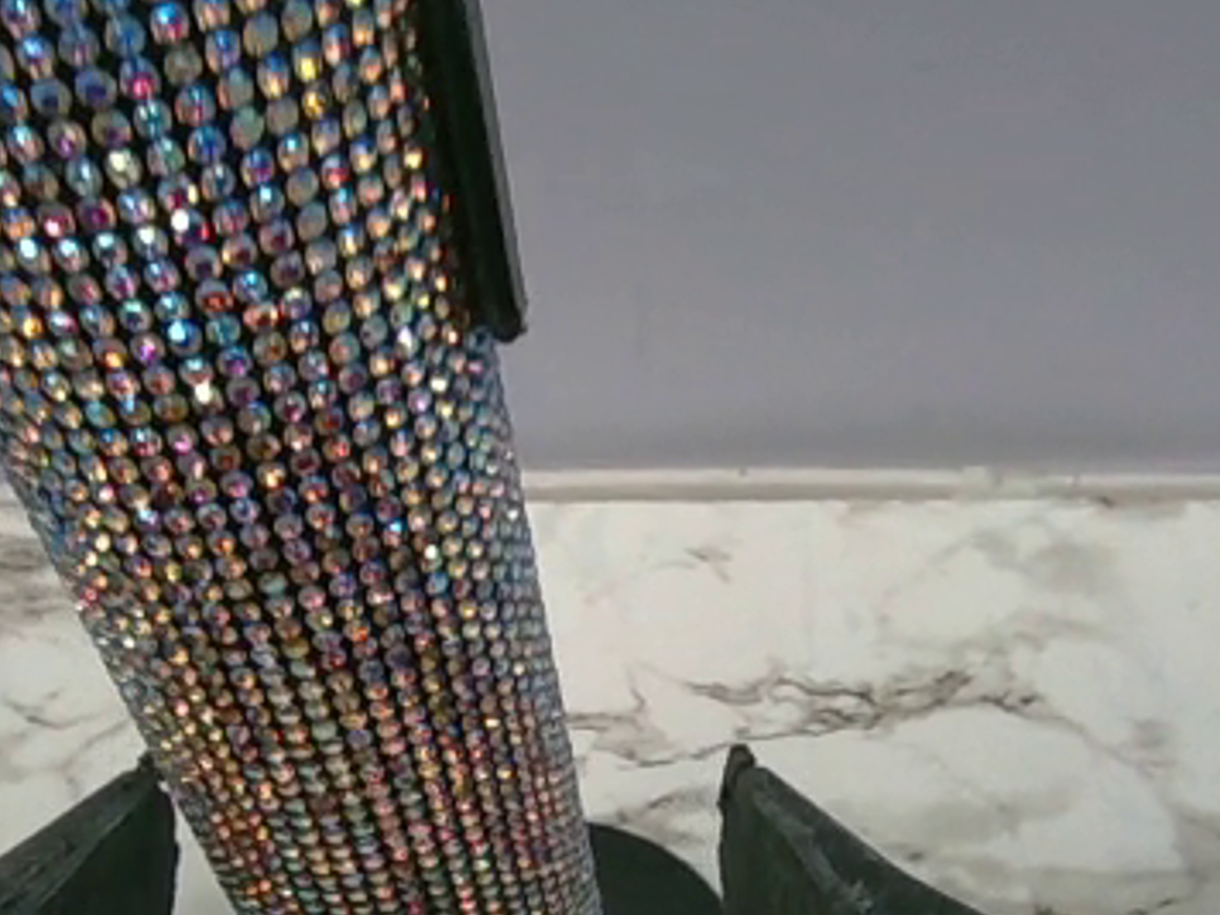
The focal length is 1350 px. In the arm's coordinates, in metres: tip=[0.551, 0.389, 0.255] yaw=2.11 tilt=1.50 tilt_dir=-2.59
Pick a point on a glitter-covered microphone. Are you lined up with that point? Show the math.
Glitter-covered microphone: pixel (121, 104)
Spot straight below the gripper: (444, 805)
Gap right in the picture ≈ 0.000 m
Gap up in the picture ≈ -0.007 m (as if seen from straight overhead; perspective puts the point's pixel above the landing spot)
Picture right, in the arm's axes = (cos(yaw), sin(yaw)) = (cos(2.11), sin(2.11)) = (-0.513, 0.858)
Picture up, in the arm's axes = (-sin(yaw), cos(yaw)) = (-0.858, -0.513)
Move = gap right × picture right + gap up × picture up = 0.000 × (-0.513, 0.858) + (-0.007) × (-0.858, -0.513) = (0.006, 0.004) m
Goal = tip + move = (0.551, 0.389) + (0.006, 0.004) = (0.557, 0.393) m
Length of the move = √(0.006² + 0.004²) = 0.007 m
Lined up (within 0.02 m)? 0.007 < 0.02, so yes
